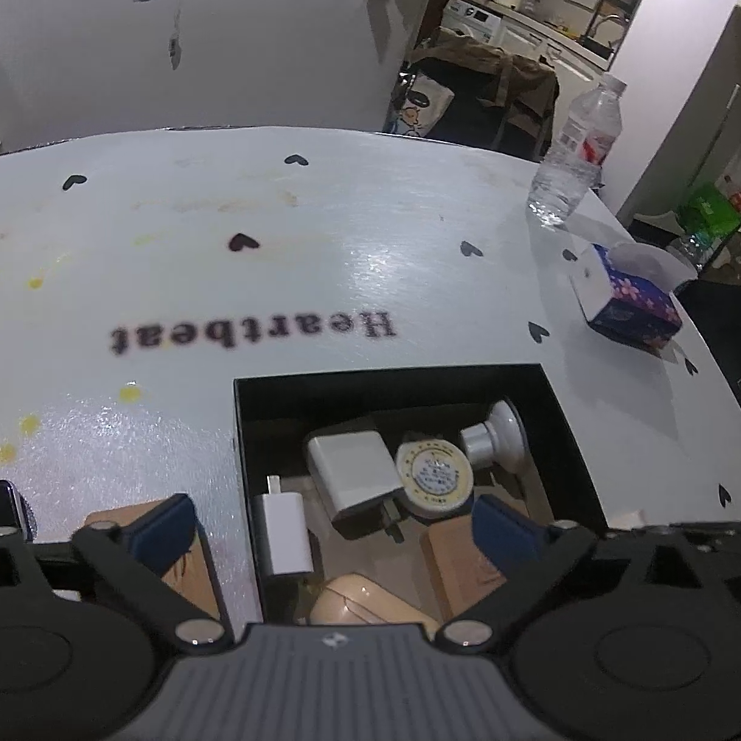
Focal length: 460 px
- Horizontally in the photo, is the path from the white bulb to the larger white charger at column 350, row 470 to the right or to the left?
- left
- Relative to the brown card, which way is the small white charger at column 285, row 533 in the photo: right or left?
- left
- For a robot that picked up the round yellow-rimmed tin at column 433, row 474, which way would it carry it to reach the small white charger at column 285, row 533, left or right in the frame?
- left
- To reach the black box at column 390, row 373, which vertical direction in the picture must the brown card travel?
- up
